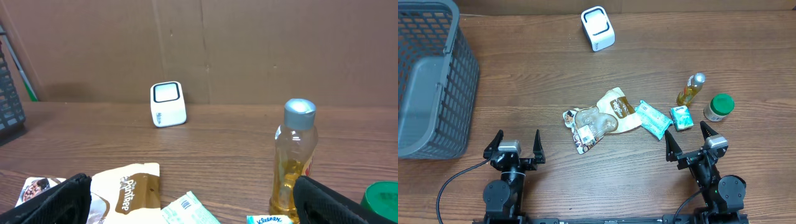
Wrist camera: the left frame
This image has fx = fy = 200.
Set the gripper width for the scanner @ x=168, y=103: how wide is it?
The scanner @ x=168, y=103: about 9.0 centimetres.
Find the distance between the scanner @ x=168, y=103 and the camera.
53.3 centimetres from the camera.
